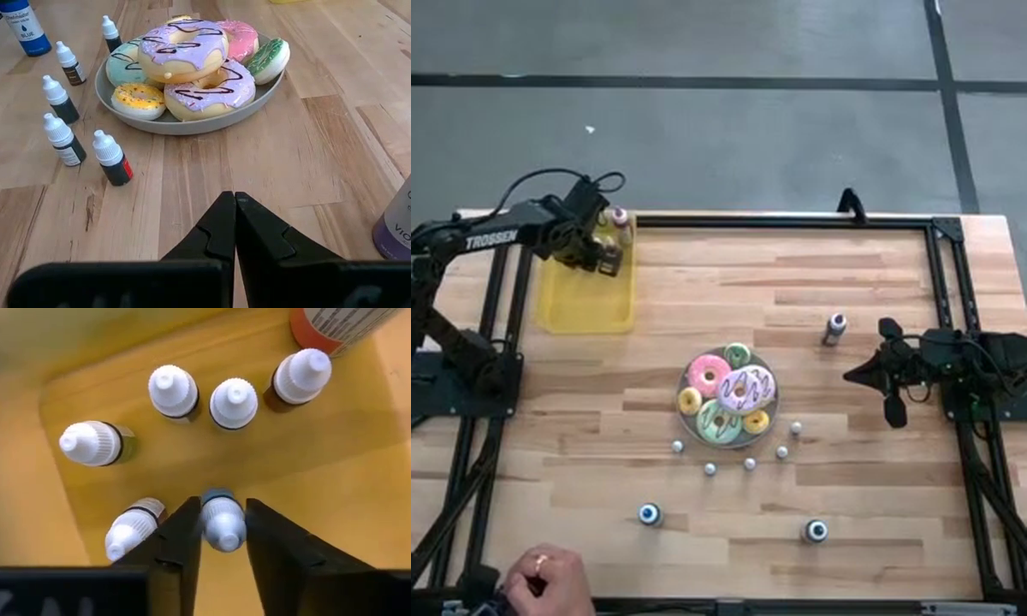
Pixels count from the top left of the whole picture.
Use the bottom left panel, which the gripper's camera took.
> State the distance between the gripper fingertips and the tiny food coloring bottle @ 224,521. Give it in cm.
1.6 cm
